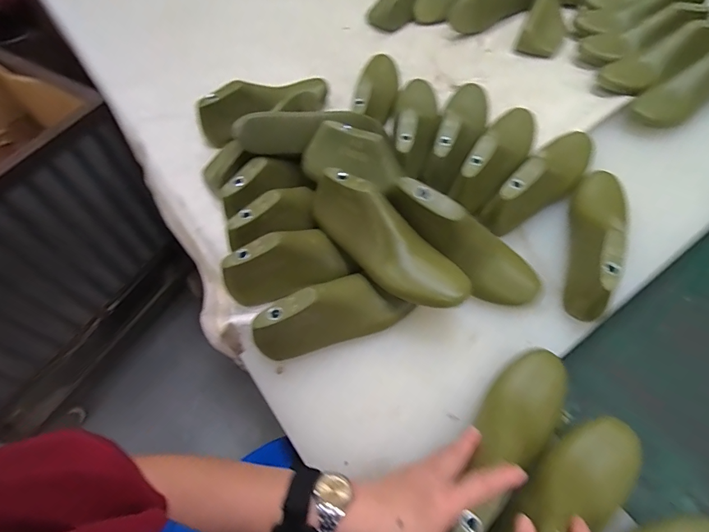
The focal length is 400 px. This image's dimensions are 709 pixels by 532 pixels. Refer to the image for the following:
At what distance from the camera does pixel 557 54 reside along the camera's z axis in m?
0.798

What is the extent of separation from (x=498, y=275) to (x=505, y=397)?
14.4 cm

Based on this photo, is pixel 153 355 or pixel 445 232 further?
pixel 153 355

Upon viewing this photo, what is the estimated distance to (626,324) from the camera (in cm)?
56.3

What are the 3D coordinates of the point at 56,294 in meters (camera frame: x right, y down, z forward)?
(-0.665, 0.063, 0.885)

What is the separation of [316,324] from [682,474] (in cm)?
46.6

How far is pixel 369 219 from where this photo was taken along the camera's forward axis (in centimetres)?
47.0

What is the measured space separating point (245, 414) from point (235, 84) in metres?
0.928

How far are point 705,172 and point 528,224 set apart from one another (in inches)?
12.29

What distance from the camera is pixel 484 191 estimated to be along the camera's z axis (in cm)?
59.3

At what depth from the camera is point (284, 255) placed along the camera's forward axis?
1.646ft

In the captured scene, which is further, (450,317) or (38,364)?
(38,364)

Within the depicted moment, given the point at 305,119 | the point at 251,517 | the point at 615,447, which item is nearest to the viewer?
the point at 251,517

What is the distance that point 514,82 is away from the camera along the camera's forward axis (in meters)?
0.760

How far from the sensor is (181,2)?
2.665 feet

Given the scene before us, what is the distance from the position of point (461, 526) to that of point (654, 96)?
2.441 ft

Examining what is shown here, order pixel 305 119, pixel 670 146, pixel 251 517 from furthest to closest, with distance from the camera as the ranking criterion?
pixel 670 146 > pixel 305 119 > pixel 251 517

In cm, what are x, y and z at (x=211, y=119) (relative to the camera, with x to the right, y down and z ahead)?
(-23.9, -24.5, 66.1)

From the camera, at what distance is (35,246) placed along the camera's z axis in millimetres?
780

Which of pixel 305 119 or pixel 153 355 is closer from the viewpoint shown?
pixel 305 119

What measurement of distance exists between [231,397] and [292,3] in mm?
1080

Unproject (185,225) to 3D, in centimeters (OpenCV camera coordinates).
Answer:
(-26.2, -6.2, 61.6)

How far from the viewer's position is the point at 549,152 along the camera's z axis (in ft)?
2.031
